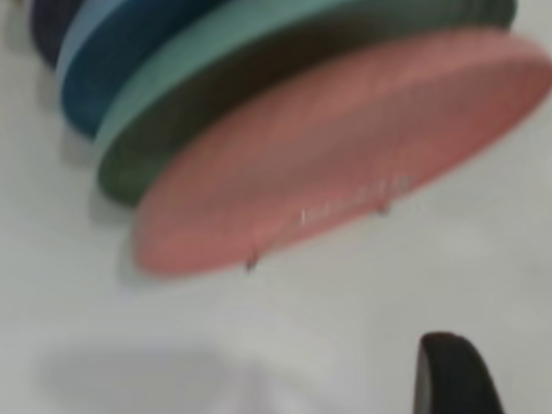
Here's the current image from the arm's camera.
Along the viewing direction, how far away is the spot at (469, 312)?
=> 456 mm
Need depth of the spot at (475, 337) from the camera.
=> 453 mm
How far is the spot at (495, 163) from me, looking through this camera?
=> 478 mm
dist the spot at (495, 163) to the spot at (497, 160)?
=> 2 mm
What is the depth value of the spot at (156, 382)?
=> 432 mm
